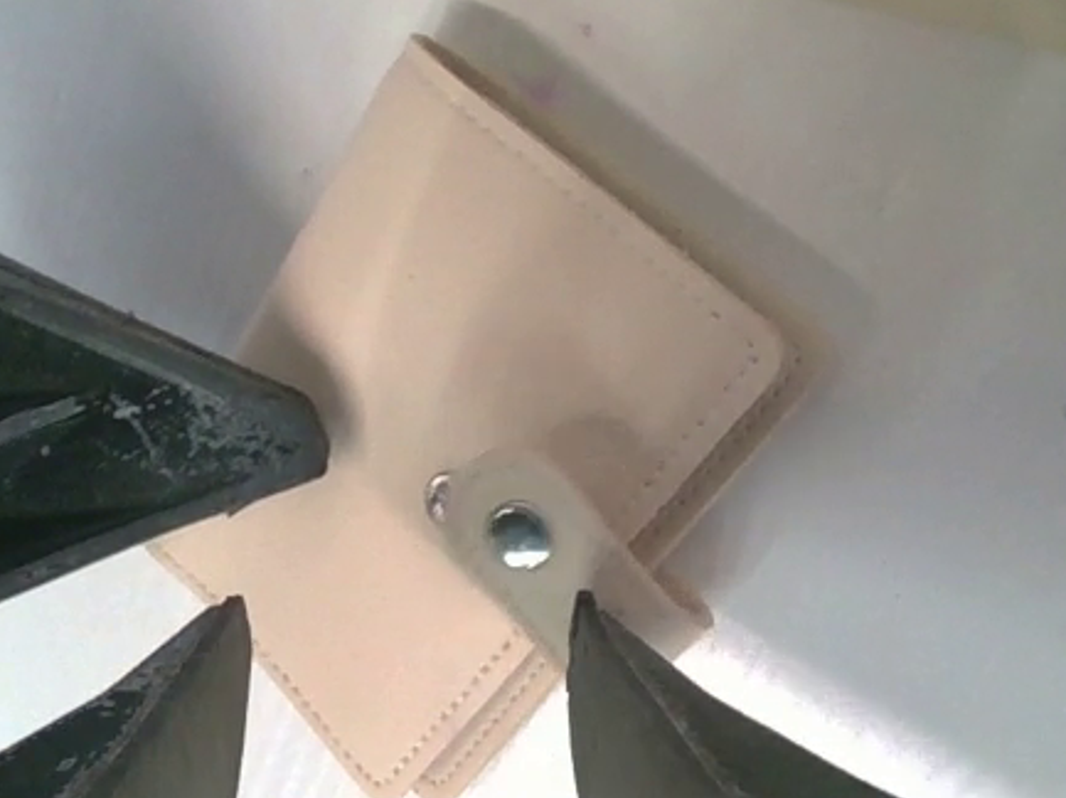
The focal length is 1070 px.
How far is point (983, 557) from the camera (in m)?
0.141
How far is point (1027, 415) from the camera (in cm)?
13.5
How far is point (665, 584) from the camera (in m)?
0.163
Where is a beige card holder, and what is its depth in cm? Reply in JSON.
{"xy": [520, 355], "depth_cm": 15.6}
